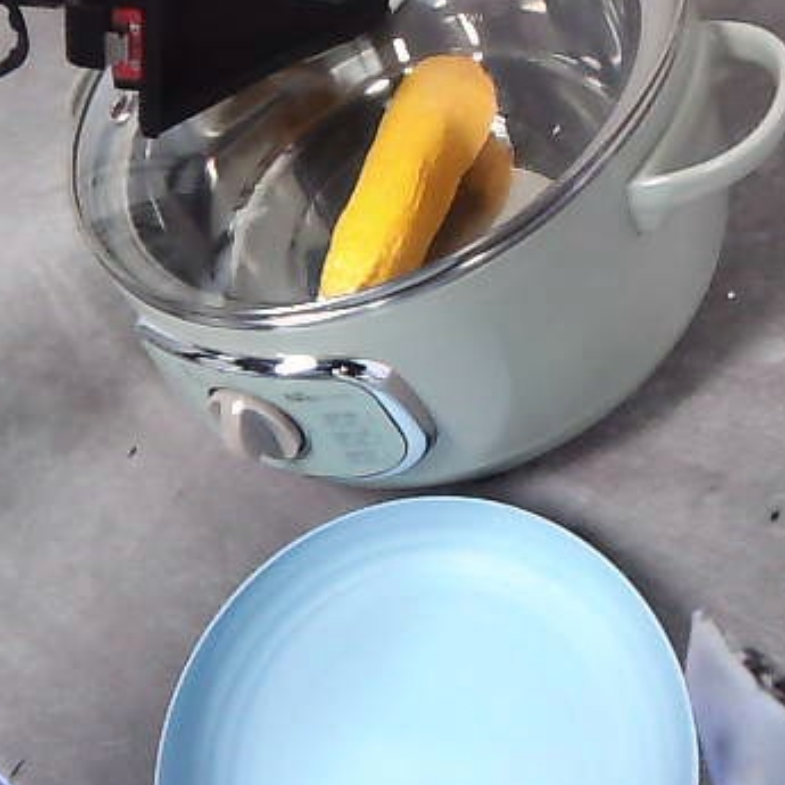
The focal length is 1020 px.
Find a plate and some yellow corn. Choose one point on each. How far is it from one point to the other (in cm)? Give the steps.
Plate: pixel (431, 740), depth ~ 38.3 cm
Yellow corn: pixel (431, 137), depth ~ 41.7 cm
Gap across the image ~ 23.6 cm
Depth gap = 41.7 - 38.3 = 3.4 cm
Distance = sqrt(gap across the image**2 + depth gap**2) = sqrt(23.6**2 + 3.4**2) = 23.8 cm
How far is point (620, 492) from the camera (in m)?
0.406
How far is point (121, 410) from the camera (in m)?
0.533
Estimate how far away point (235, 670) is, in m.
0.418
